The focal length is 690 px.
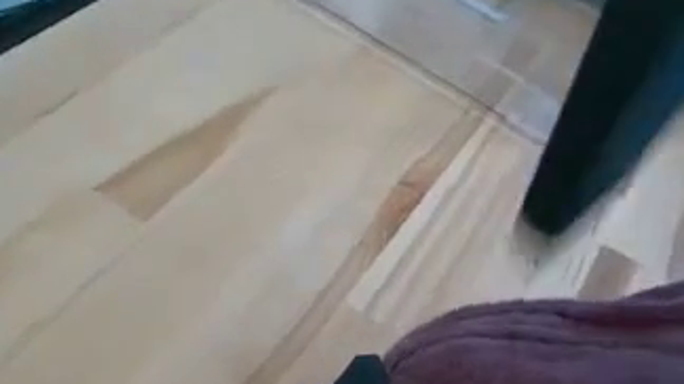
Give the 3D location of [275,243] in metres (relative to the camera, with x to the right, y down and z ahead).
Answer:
(-0.030, 0.024, 0.312)

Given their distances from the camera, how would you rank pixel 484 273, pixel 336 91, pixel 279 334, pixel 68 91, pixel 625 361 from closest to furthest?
pixel 625 361
pixel 279 334
pixel 484 273
pixel 68 91
pixel 336 91

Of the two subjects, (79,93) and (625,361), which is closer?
(625,361)

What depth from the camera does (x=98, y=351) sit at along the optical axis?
0.26 meters

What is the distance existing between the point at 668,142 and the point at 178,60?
0.29 m

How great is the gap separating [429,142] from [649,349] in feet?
0.96

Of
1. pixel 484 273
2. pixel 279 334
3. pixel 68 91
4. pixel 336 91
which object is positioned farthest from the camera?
pixel 336 91

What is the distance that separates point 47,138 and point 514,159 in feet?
0.79

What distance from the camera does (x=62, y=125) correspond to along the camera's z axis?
34.0cm

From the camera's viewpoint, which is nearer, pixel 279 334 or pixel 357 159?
pixel 279 334

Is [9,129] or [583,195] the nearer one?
[583,195]

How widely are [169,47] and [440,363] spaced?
1.117 feet

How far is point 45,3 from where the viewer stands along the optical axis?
40.1 centimetres

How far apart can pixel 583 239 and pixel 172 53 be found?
0.796 ft

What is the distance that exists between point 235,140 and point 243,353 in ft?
0.40

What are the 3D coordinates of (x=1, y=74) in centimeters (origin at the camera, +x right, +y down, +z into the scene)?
(-17.4, -5.9, 35.7)

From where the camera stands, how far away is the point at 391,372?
0.10m

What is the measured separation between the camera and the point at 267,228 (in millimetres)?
317

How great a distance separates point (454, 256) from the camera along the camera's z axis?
32.6 centimetres

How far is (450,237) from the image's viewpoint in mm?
334

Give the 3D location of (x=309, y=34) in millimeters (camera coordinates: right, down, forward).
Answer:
(-20, -93, 427)

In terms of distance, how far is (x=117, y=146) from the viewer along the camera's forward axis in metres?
0.34

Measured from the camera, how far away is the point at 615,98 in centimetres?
9.1
